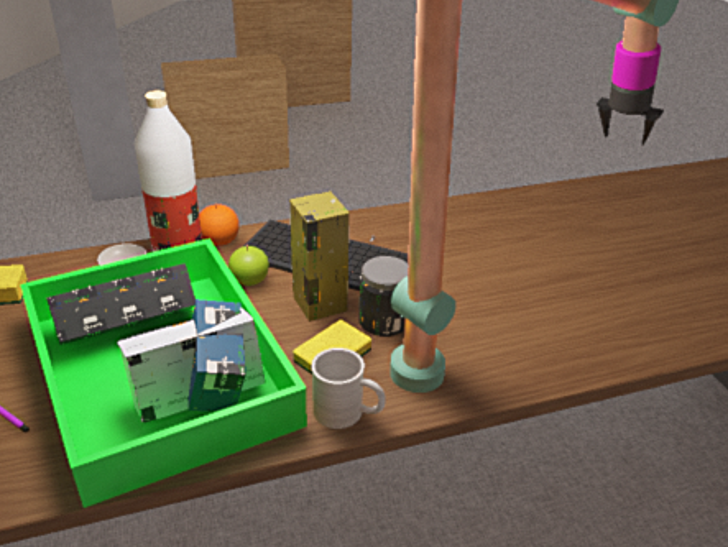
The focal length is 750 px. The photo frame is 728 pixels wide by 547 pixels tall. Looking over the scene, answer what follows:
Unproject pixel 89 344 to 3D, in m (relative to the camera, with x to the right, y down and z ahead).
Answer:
(-0.423, 0.110, 1.166)

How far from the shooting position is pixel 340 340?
3.791ft

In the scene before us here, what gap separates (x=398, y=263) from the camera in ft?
3.878

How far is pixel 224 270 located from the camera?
1212mm

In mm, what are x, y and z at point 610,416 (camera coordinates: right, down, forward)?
(711, 413, 2136)

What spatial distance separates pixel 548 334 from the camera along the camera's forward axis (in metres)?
1.219

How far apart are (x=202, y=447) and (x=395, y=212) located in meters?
0.706

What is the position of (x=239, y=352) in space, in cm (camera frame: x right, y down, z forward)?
(-16.9, 10.7, 101.6)

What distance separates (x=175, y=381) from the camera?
1017mm

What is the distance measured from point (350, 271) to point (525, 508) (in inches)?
36.13

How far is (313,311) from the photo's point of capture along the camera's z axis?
47.99 inches

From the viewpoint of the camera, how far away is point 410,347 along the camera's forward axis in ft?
3.528

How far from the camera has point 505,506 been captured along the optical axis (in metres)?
1.872

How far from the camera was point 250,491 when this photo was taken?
189.2 cm
